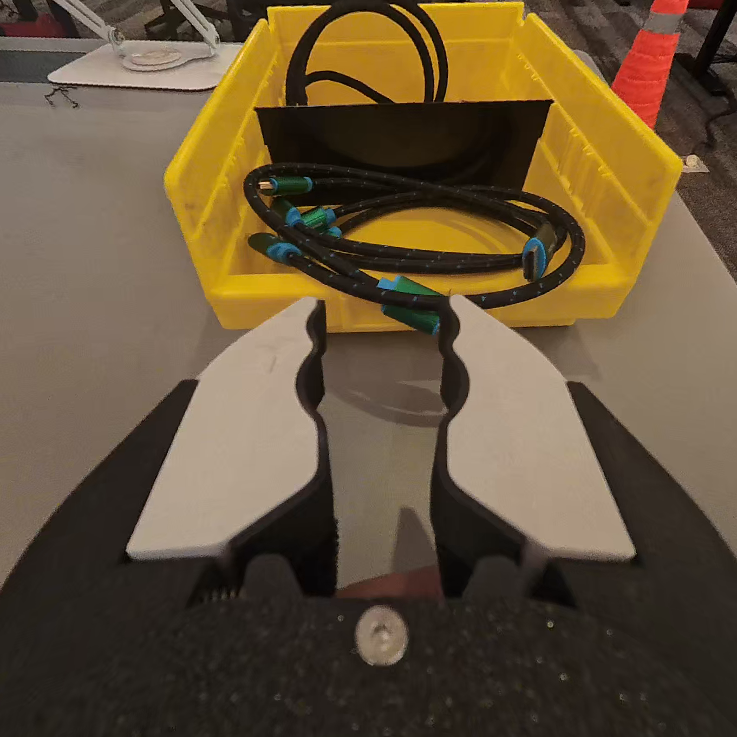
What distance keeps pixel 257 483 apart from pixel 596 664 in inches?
2.00

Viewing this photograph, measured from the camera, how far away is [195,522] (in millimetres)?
68

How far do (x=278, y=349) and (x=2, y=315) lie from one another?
0.270 metres

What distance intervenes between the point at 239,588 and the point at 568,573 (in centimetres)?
4.8

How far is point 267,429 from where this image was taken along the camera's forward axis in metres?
0.082

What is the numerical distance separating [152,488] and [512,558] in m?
0.057

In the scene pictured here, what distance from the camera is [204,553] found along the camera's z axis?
0.065 metres

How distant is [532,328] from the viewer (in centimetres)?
25.2

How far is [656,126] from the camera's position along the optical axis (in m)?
1.815

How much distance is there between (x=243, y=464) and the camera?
7.6 cm

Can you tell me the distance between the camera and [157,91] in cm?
50.0

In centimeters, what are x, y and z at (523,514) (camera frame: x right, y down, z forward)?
(2.4, 2.2, 6.8)

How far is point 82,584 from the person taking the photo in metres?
0.062

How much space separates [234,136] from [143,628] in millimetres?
251

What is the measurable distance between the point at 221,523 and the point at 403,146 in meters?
0.286

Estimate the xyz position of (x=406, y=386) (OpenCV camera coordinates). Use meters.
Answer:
(0.021, 0.009, 0.231)

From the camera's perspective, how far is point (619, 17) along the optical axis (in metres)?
2.862

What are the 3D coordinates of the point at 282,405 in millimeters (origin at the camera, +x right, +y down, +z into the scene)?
(-17, 7, 87)
